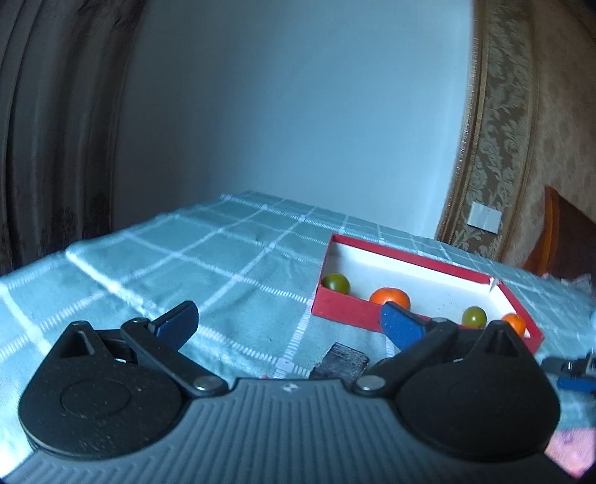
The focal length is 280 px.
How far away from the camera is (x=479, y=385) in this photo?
5.0cm

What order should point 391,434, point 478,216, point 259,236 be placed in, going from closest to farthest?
point 391,434, point 259,236, point 478,216

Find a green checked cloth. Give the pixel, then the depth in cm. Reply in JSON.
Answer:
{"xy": [194, 261], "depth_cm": 32.9}

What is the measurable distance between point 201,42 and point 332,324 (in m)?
0.982

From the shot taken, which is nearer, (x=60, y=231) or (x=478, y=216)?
(x=60, y=231)

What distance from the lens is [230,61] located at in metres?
0.795

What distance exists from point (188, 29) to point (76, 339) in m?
1.070

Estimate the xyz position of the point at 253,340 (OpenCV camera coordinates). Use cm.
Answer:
(-3.1, 8.7, 22.2)

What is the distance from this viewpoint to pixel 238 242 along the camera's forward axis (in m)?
0.415

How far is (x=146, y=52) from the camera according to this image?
0.750 metres

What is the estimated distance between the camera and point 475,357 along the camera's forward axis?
6.1 centimetres

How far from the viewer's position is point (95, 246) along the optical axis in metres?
0.292

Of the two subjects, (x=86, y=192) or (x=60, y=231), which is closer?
(x=60, y=231)

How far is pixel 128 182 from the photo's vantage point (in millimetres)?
902

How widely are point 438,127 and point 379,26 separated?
1.409 feet

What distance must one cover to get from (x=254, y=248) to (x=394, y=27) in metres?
0.947

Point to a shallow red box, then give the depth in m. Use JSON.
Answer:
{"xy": [346, 307], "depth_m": 0.262}

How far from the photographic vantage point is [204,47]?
2.531 ft

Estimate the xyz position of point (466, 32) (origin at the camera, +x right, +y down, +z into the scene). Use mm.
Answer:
(703, -816, 706)
